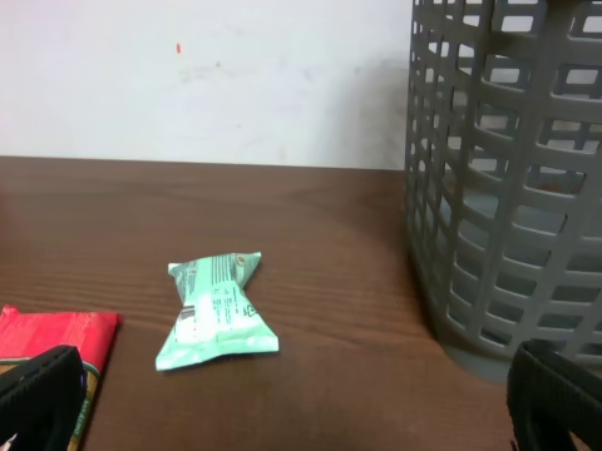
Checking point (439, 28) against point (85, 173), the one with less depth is point (439, 28).
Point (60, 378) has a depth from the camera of 3 inches.
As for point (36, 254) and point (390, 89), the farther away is point (390, 89).
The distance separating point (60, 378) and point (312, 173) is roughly 22 inches.
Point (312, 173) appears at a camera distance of 25 inches.
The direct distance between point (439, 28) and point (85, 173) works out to 21 inches.
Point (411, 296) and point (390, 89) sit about 13 inches from each other.
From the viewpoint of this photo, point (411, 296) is 15 inches away.
